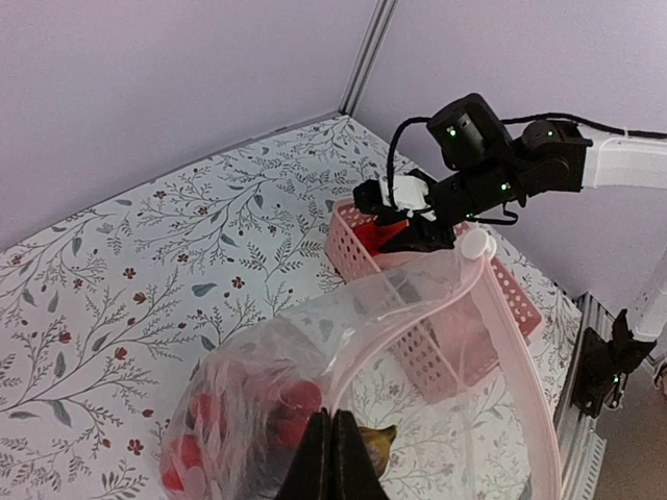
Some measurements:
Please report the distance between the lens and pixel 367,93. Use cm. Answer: 80.4
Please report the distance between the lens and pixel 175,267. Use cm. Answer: 42.6
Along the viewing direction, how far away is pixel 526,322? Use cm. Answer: 46.3
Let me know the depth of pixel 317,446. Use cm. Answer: 7.4
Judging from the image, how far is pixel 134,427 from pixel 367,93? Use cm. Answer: 80.8
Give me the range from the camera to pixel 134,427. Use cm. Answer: 29.2
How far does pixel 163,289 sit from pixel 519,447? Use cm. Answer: 51.9
